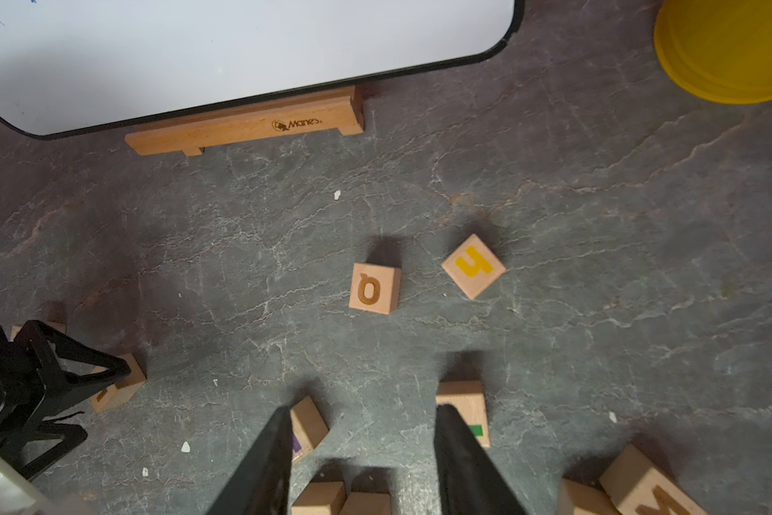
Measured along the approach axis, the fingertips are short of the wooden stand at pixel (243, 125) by 19.8 centimetres.
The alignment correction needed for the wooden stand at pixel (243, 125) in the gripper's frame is 8.6 centimetres to the left and 3.6 centimetres up.
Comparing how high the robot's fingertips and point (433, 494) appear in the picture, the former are higher.
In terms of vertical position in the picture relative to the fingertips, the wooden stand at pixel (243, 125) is further up.
